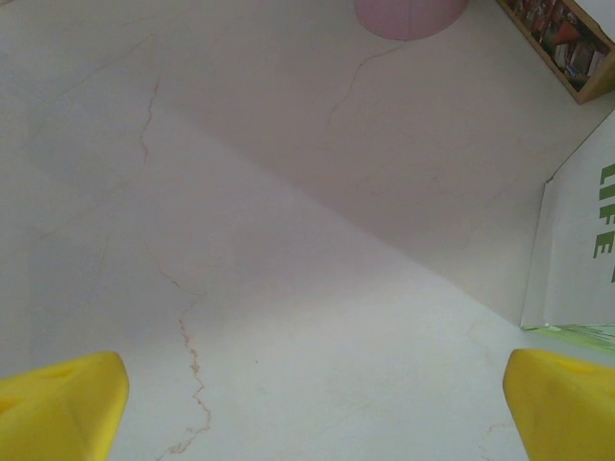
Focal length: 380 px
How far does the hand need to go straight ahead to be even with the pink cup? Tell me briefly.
Something like 297 mm.

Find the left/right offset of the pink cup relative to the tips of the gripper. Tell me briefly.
Just about 73 mm to the right.

